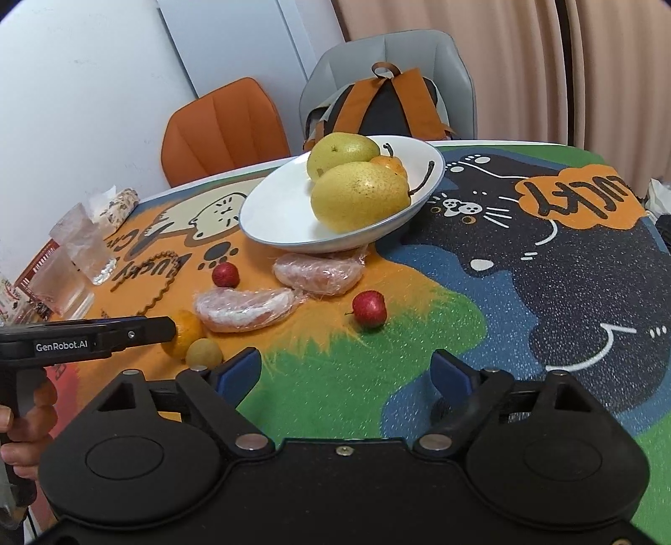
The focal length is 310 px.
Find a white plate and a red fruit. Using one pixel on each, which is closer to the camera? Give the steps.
White plate: pixel (276, 214), depth ≈ 32.2 cm
Red fruit: pixel (369, 309), depth ≈ 19.4 cm
Compare the depths: 19.4 < 32.2
Answer: red fruit
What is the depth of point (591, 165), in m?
0.27
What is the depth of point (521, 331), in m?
0.17
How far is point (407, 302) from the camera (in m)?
0.21
